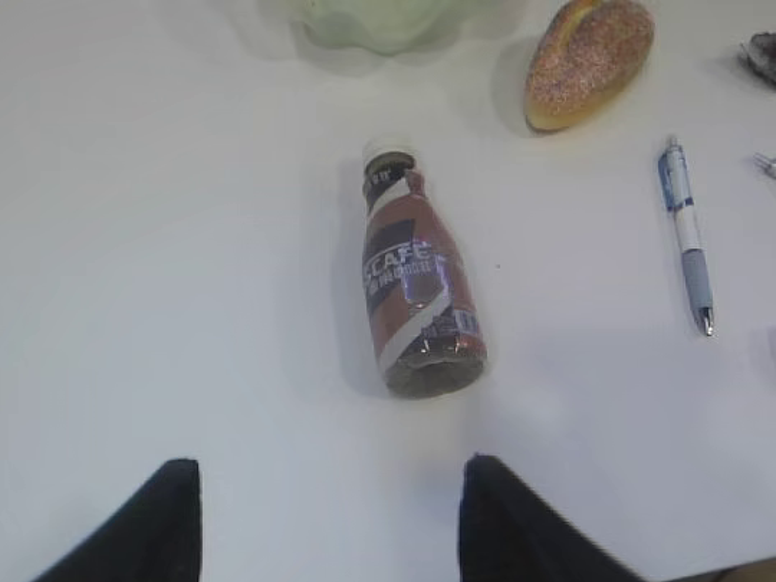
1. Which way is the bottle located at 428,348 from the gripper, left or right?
right
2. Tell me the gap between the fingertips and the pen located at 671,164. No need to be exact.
about 0.43 meters
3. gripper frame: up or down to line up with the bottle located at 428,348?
down
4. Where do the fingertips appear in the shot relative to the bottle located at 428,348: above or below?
below
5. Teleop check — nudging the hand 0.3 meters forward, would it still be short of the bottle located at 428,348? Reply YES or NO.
NO
